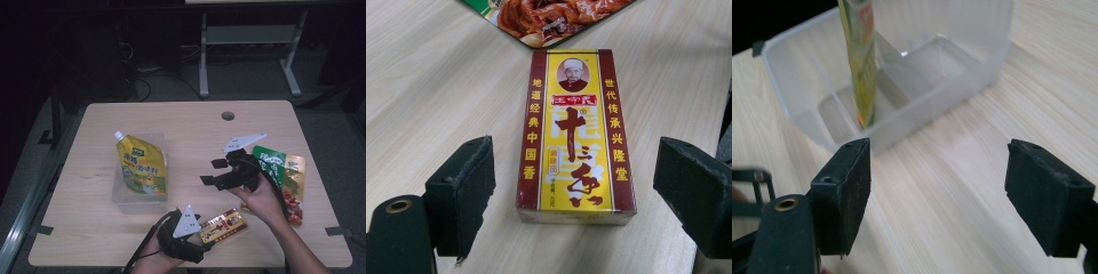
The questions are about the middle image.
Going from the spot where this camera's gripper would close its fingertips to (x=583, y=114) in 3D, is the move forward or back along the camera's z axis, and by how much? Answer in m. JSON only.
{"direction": "forward", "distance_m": 0.034}

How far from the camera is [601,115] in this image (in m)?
0.147

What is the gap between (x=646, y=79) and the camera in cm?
19.5

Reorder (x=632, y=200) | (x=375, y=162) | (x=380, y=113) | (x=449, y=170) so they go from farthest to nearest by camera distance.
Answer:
(x=380, y=113) → (x=375, y=162) → (x=632, y=200) → (x=449, y=170)

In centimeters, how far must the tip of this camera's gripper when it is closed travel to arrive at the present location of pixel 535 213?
3.7

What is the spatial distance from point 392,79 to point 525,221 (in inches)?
6.49

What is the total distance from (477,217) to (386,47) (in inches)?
8.81

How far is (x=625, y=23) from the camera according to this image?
0.775 ft

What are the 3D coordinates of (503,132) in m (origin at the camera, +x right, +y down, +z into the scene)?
(-0.031, -0.003, 0.172)

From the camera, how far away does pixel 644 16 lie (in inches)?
9.51

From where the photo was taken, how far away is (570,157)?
13.3 cm

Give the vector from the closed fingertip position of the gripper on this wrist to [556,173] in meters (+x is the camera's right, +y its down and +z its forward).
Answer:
(-0.008, 0.011, 0.014)

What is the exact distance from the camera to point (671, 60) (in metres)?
0.207

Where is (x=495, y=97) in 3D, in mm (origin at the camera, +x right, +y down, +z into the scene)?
(-40, -30, 190)

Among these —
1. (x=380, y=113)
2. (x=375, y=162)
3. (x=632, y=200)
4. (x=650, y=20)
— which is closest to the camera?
(x=632, y=200)

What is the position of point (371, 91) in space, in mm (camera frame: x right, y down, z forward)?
(-142, -37, 199)

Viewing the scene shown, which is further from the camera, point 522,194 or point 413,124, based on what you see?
point 413,124

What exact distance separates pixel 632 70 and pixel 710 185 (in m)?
0.149

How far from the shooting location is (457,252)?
69mm

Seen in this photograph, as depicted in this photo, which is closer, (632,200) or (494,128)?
(632,200)

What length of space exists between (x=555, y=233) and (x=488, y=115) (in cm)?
9.5

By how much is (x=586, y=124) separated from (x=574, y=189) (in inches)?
1.56

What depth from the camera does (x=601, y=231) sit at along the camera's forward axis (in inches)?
5.30

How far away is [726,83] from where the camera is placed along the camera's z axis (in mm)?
190

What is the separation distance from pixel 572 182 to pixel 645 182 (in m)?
0.053

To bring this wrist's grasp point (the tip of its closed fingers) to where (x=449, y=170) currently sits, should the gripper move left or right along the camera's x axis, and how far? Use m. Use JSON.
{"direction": "left", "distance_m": 0.040}

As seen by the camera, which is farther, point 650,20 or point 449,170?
point 650,20
